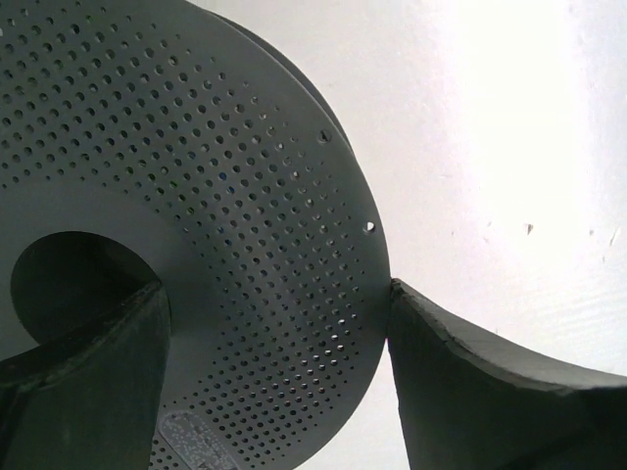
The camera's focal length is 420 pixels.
Which is farther away in this picture, point (184, 58) or point (374, 190)?
A) point (374, 190)
B) point (184, 58)
A
Which is farther away in this picture, point (476, 66) or point (249, 163)?
A) point (249, 163)
B) point (476, 66)
B
How long would a straight line from point (344, 245) to point (374, 190) be?
A) 4.3 inches
B) 2.7 inches
B
Point (213, 99) — depth?
A) 2.5 inches
B) 1.4 inches
C) 4.3 inches
D) 7.6 inches
C
How far is point (344, 245) from where the picture was taken?
A) 4.9 inches
B) 10.3 inches
A
Depth of point (253, 159) from the viewer?
A) 4.6 inches
B) 7.7 inches
C) 12.8 inches
A
how far between point (249, 163) and point (476, 66)
A) 1.6 inches
B) 1.0 inches
C) 2.6 inches
D) 4.2 inches
D
